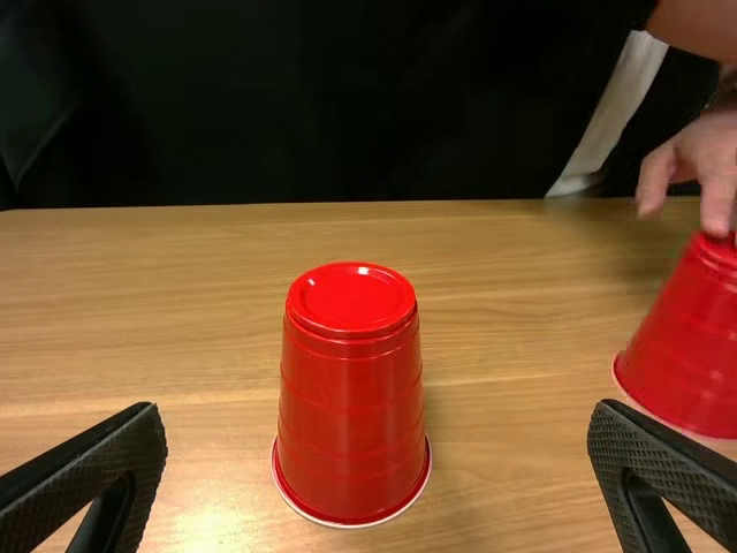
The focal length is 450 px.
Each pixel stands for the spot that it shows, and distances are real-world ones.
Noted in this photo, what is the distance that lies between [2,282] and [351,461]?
0.40m

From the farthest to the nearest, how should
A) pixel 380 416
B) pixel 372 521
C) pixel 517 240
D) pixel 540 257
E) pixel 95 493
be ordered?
1. pixel 517 240
2. pixel 540 257
3. pixel 372 521
4. pixel 380 416
5. pixel 95 493

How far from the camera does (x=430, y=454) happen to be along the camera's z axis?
268 mm

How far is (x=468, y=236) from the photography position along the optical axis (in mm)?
536

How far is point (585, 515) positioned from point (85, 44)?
67.1 centimetres

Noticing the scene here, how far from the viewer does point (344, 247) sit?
503mm

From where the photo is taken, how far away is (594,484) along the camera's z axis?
0.26 meters

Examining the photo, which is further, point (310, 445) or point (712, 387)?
point (712, 387)

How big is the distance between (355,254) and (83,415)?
0.29 m

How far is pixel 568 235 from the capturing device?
21.54 inches

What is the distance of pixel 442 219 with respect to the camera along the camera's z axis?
575 mm

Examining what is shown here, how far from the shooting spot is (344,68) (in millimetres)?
551

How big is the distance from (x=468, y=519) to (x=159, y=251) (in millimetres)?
403

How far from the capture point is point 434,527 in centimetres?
23.2

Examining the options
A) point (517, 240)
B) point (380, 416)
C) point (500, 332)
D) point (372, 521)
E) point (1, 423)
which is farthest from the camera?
point (517, 240)

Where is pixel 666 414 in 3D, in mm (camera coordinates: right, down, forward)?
(185, 88, 281)

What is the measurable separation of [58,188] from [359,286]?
0.58 meters

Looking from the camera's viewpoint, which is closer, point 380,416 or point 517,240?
point 380,416

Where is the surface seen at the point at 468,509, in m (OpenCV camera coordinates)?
(0.051, 0.127, 0.240)

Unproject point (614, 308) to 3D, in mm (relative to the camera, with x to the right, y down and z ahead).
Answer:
(223, 31, 412)

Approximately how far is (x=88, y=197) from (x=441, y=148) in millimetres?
489

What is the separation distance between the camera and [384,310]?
206 mm
